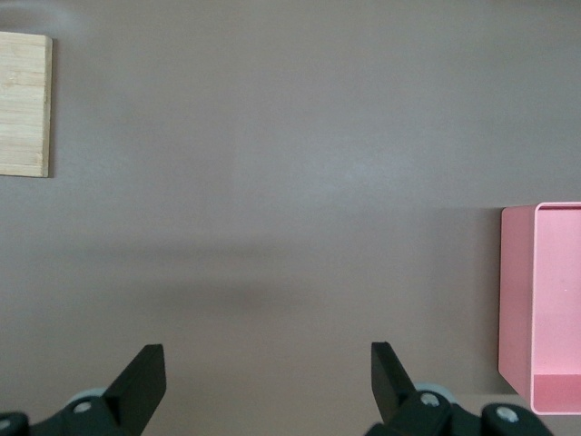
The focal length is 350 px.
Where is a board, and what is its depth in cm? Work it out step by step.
Location: (23, 105)
Edge pixels: (26, 34), (26, 176)
Apparent size = 176 − 34 = 142 px
Physical size ≈ 24.0 cm
Depth = focal length × physical size ÷ apparent size = 350 × 24.0 ÷ 142 = 59.2 cm
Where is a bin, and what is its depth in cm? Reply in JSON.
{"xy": [517, 301], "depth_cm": 56.4}
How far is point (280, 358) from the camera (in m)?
0.634
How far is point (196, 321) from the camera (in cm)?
63.2
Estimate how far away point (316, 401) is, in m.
0.637
